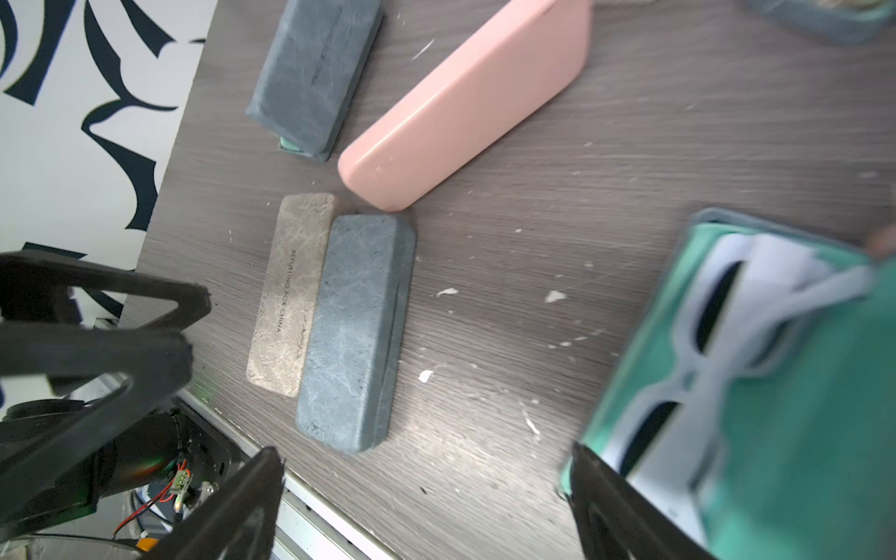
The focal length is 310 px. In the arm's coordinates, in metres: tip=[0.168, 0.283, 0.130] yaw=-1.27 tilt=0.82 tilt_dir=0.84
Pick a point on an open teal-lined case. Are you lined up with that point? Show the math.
Open teal-lined case: at (803, 448)
Where the gripper would land if lowered straight down: (527, 406)
Error right in the image ≈ 0.112 m
Error up in the image ≈ -0.002 m
Image right, in the arm's axes = (cos(yaw), sin(yaw)) = (cos(-1.27), sin(-1.27)) = (0.296, -0.955)
Image up, in the arm's axes = (-sin(yaw), cos(yaw)) = (0.955, 0.296)
Move = error right × image right + error up × image up = 0.112 × (0.296, -0.955) + (-0.002) × (0.955, 0.296) = (0.031, -0.108) m
Goal = tip + move = (0.168, 0.283) + (0.031, -0.108) = (0.199, 0.175) m
Length of the move = √(0.031² + (-0.108)²) = 0.112 m
Lined up (within 0.02 m)? 0.112 ≥ 0.02, so no
